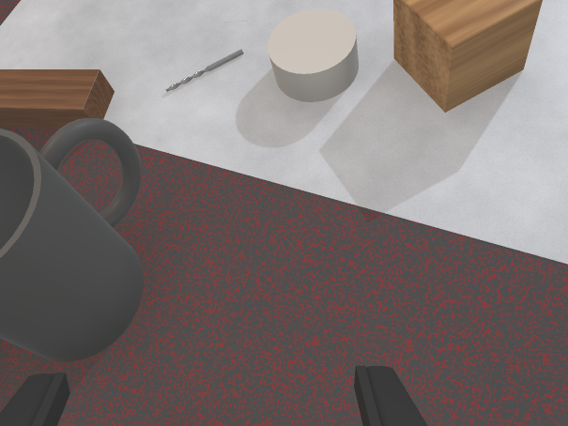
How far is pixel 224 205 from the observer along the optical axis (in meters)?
0.303

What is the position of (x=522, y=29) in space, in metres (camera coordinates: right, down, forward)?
(0.118, -0.091, 0.279)

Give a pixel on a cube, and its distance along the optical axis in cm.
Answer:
(463, 38), 26.4 cm

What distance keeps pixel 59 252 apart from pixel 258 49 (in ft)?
0.652

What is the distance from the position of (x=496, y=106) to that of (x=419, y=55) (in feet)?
0.163

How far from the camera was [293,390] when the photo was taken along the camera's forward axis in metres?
0.249

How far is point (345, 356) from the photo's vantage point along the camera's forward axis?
25.3cm

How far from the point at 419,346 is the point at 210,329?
0.324ft

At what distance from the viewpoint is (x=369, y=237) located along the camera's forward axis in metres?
0.279

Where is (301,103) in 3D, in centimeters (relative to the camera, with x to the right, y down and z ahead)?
(1.0, -6.5, 32.8)

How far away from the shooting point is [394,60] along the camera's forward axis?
0.330 m

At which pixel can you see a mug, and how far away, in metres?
(49, 260), 0.213 metres

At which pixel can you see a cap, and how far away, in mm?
[314,54], 311 mm

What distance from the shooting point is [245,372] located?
25.7 cm

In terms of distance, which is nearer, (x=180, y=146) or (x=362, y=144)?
(x=362, y=144)

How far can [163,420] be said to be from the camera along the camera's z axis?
0.830 ft

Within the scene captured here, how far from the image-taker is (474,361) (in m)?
0.242

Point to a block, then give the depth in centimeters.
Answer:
(38, 98), 34.1 centimeters

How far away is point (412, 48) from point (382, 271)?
0.123m
